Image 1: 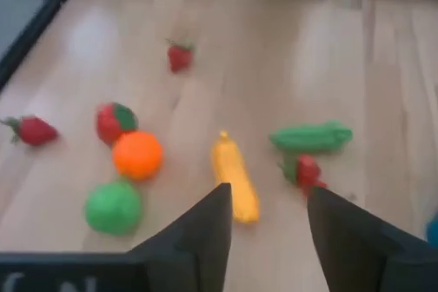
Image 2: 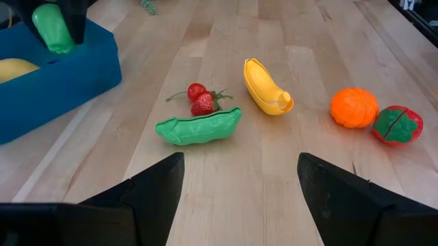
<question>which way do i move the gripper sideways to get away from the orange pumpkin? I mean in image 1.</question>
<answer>right</answer>
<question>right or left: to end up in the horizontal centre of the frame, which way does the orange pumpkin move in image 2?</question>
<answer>left</answer>
